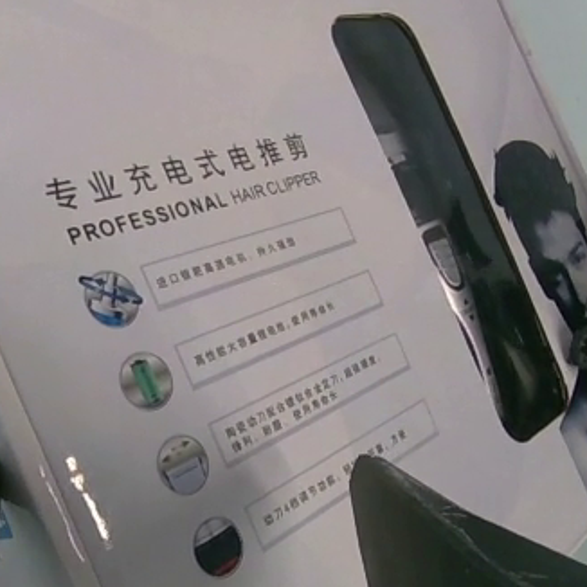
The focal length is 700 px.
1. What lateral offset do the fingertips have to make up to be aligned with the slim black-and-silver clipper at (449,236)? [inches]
right by 3.3
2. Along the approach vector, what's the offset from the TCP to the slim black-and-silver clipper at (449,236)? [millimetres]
95
